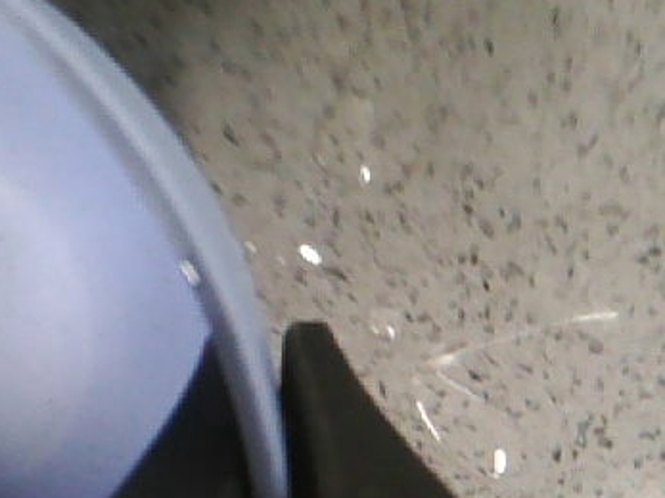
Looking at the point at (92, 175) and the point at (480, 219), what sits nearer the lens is the point at (92, 175).
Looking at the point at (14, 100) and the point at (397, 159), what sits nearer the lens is the point at (14, 100).
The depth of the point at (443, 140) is 0.200 m.
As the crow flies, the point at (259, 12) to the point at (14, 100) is 0.079 m.
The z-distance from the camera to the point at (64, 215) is 0.142 m.
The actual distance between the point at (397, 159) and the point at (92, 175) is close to 0.082 m.
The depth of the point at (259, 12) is 0.198 m.
